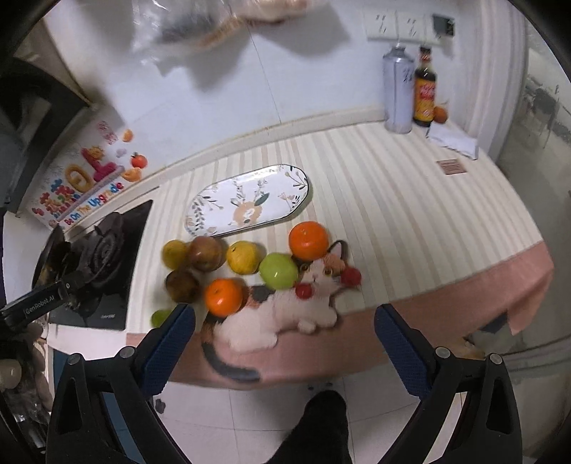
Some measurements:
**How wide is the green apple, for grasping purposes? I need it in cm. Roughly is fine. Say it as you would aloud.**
six centimetres

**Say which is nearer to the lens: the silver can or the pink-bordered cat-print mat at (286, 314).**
the pink-bordered cat-print mat

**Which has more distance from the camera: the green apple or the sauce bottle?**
the sauce bottle

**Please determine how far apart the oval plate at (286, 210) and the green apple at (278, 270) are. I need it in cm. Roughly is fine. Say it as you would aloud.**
fourteen centimetres

